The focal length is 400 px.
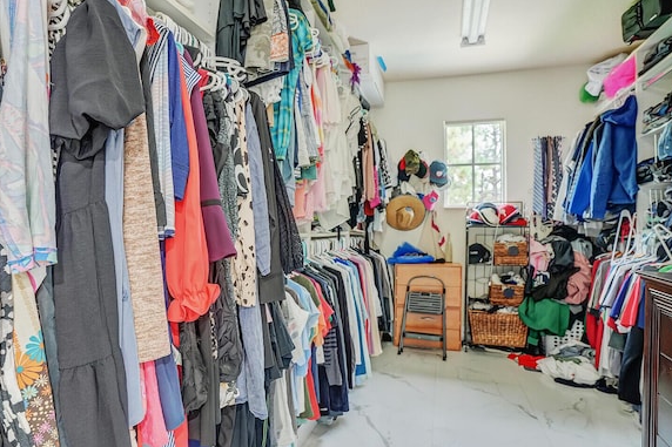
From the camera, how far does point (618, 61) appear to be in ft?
11.2

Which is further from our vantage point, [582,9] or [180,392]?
[582,9]

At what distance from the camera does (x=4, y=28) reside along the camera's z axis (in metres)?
0.63

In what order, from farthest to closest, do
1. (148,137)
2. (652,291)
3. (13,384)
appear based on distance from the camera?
(652,291) > (148,137) > (13,384)

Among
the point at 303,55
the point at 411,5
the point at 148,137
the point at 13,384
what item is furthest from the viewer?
the point at 411,5

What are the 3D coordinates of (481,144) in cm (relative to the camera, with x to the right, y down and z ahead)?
(150, -81, 413)

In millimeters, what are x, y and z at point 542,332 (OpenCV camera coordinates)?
(1835, 975, 3548)

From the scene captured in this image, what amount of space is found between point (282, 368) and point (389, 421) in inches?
49.9

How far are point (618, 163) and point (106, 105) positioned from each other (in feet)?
9.77

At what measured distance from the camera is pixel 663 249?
7.40 ft

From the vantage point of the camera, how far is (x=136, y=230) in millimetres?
766

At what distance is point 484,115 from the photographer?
13.3 ft

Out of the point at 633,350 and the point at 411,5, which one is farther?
the point at 411,5

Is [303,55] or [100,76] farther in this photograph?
[303,55]

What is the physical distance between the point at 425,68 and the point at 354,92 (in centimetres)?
123

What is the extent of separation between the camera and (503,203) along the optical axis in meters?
3.98

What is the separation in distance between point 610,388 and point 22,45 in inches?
139

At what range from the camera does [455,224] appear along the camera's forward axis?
4141 mm

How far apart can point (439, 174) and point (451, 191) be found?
284mm

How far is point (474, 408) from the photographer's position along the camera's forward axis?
249 cm

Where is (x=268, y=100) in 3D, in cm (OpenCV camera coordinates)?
(-25, -45, 146)

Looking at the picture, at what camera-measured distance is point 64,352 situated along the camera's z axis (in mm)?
652

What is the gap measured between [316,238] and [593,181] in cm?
189
